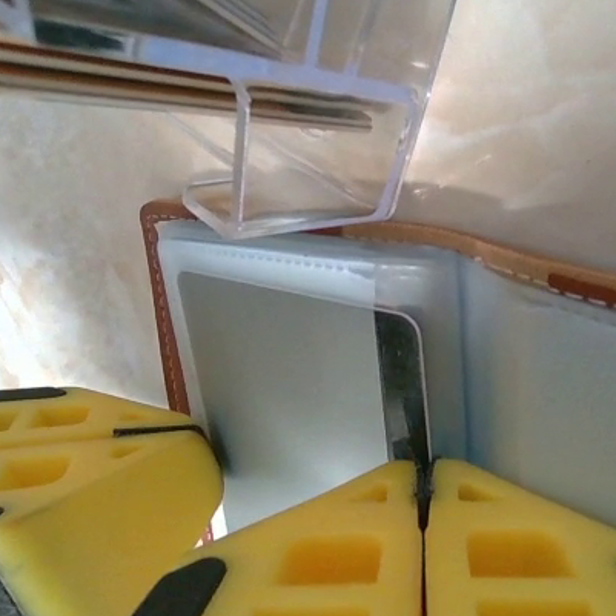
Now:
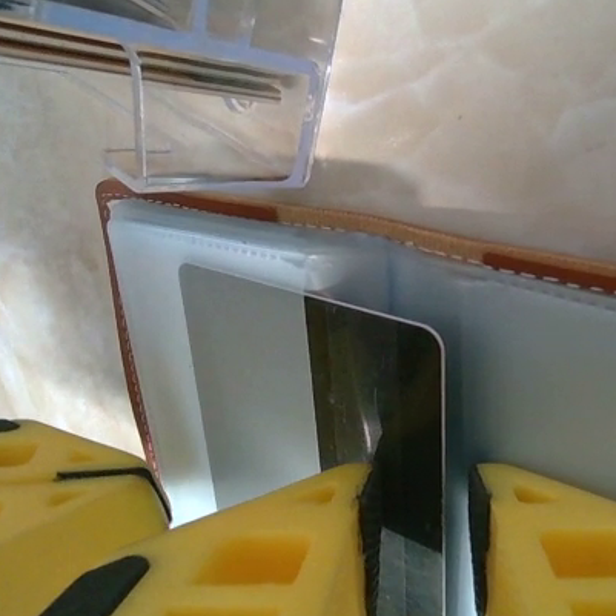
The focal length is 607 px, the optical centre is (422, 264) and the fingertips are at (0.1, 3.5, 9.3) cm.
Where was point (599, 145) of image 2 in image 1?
out of view
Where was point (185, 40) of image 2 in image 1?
[295, 73]
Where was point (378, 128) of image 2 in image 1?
[485, 163]
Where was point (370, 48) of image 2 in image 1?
[483, 77]
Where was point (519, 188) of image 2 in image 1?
out of view
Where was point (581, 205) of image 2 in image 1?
out of view
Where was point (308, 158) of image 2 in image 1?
[395, 189]
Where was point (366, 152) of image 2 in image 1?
[467, 187]
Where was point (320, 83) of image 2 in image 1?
[417, 111]
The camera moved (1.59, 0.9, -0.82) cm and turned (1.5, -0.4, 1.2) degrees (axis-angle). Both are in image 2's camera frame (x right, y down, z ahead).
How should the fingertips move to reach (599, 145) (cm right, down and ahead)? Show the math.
Match in image 1: out of view, so can't triangulate
Estimated depth ≈ 7.4 cm
Right of the camera = (x - centre x) · depth / focal length = (599 - 422) · 7.4 / 607 = 2.2 cm
Down from the camera = (y - centre y) · depth / focal length = (145 - 264) · 7.4 / 607 = -1.5 cm
Offset = (right, down, depth) - fingertips = (2.2, -1.5, 7.4) - (0.1, 3.5, 9.3) = (2.1, -5.0, -1.9) cm
Is that point where the fingertips would close? no
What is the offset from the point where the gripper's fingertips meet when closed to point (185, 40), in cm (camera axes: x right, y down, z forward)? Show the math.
Match in image 1: (295, 73)
Lens distortion: small
Without the rotation = (295, 73) rotated by (-1.5, 0.4, -1.2) degrees = (297, 93)
Disparity in x = 297 - 185 = 112 px
Pixels from centre = 297 - 422 = -125 px
Depth = (focal length · move right - pixels from centre · move ahead) / disparity = (607 · 1.59 - (-125) · (-0.82)) / 112 = (965.13 - 102.5) / 112 = 862.63 / 112 = 7.7 cm
Right of the camera = (x - centre x) · depth / focal length = (185 - 422) · 7.7 / 607 = -3.0 cm
Down from the camera = (y - centre y) · depth / focal length = (40 - 264) · 7.7 / 607 = -2.8 cm
Offset = (right, down, depth) - fingertips = (-3.0, -2.8, 7.7) - (0.1, 3.5, 9.3) = (-3.1, -6.3, -1.6) cm
Is that point where the fingertips would close? no
